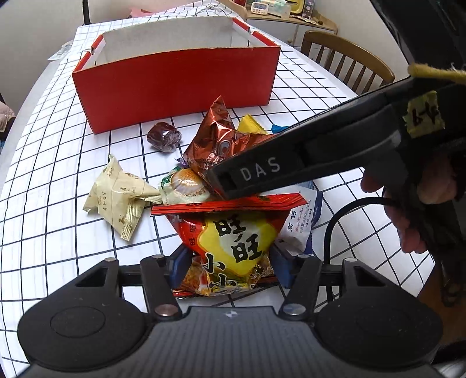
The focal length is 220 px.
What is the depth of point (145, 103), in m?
0.264
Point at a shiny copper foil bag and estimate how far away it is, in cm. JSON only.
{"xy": [218, 142], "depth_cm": 17.9}
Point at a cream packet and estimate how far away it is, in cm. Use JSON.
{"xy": [116, 195], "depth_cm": 18.4}
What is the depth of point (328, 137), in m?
0.065
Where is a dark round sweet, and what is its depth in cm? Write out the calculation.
Pixel: (164, 137)
Opposite edges: (154, 148), (175, 127)
Span in pixels = √((175 − 154)² + (148 − 127)²) = 30 px
True span ≈ 3.6 cm
Distance from the camera = focal length × true span ÷ span in pixels = 220 × 3.6 ÷ 30 = 26.4 cm
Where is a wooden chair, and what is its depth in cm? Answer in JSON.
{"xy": [358, 49], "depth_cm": 68.4}
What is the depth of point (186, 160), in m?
0.204
